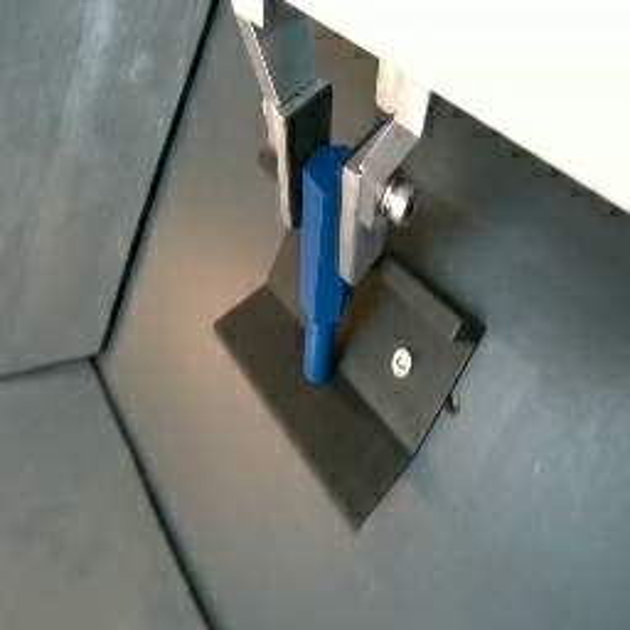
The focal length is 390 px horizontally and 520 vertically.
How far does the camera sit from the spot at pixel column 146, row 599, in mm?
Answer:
277 millimeters from the camera.
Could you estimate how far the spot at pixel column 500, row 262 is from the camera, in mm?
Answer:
I'd estimate 176 millimeters.
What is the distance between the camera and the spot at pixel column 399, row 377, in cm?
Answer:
Roughly 19.4 centimeters.
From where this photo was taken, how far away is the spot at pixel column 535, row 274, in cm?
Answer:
Its depth is about 16.8 centimeters.
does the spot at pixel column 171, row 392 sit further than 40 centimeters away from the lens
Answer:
no
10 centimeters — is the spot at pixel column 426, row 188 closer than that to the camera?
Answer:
no
